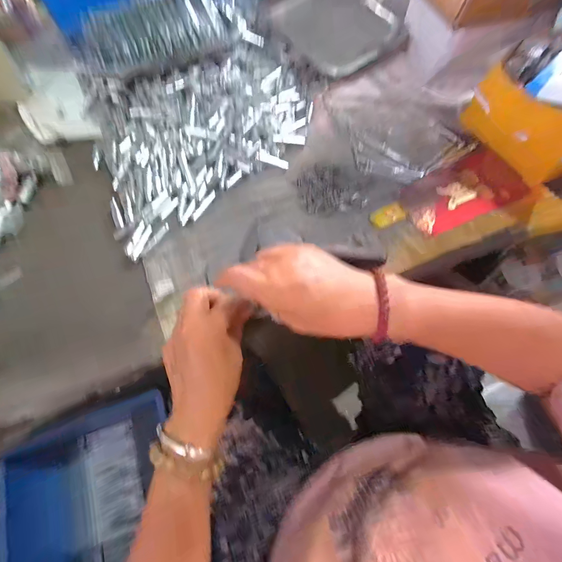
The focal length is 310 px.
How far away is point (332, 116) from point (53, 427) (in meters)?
0.740

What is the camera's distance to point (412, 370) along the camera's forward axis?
1.520ft

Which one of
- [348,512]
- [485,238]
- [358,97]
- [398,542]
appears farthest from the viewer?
[358,97]

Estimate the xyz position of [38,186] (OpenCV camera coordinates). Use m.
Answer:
(-0.374, -0.147, 0.454)

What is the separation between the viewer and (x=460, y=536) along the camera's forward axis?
25.4cm

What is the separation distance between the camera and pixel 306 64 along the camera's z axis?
52.9 centimetres

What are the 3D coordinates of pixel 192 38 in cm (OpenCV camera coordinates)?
(-14.7, -40.6, 48.2)

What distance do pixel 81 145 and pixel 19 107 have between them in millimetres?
163

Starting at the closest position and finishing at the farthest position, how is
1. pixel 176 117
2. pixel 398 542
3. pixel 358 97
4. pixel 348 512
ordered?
1. pixel 398 542
2. pixel 348 512
3. pixel 176 117
4. pixel 358 97

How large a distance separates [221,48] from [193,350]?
0.505 m

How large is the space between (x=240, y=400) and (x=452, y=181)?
16.71 inches

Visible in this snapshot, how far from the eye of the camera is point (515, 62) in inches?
16.06

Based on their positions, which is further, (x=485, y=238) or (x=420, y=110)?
(x=420, y=110)

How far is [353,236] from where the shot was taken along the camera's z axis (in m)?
0.408

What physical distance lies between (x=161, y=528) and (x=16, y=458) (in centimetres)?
41.0

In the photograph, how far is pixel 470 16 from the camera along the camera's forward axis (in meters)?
0.408

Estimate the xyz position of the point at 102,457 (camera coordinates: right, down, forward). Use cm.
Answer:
(-35.2, 34.2, 61.8)

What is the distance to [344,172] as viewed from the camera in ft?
1.473

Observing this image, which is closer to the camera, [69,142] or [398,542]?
[398,542]

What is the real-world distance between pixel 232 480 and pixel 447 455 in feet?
0.863

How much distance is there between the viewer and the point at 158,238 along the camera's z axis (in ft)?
1.371

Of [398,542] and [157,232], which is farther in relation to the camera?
[157,232]

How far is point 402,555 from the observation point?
0.859ft
